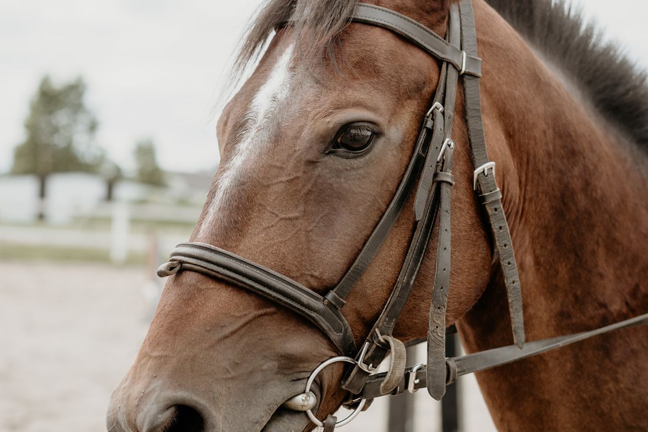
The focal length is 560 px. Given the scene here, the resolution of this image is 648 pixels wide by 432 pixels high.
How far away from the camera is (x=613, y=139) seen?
2377 millimetres

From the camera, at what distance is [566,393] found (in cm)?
214

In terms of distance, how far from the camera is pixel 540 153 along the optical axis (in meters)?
2.12

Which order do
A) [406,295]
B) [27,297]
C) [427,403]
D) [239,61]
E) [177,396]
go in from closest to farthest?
[177,396] → [406,295] → [239,61] → [427,403] → [27,297]

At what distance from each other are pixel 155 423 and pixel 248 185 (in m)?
0.69

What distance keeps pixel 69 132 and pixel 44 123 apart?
1.89m

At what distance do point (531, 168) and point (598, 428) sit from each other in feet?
3.33

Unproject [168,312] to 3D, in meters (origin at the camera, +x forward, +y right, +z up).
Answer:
(1.60, -0.44, -0.27)

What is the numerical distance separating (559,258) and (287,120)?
1.19 m

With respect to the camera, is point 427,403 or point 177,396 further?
point 427,403

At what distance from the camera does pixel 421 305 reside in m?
1.80

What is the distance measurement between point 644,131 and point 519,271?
940 mm

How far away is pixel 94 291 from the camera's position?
12573 mm

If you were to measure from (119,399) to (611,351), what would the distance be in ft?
5.77

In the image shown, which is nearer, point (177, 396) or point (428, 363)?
point (177, 396)

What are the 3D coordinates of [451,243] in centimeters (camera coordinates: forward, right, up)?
(184, 42, -9)

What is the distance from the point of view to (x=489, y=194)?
6.14ft

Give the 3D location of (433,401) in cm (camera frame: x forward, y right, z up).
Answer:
(737, 143, -243)

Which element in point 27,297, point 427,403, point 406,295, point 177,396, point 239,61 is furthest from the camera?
point 27,297

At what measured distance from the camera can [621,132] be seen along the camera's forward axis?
2427 millimetres

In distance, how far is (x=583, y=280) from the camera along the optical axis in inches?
85.0

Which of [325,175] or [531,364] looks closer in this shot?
[325,175]

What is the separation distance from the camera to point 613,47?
8.14 feet
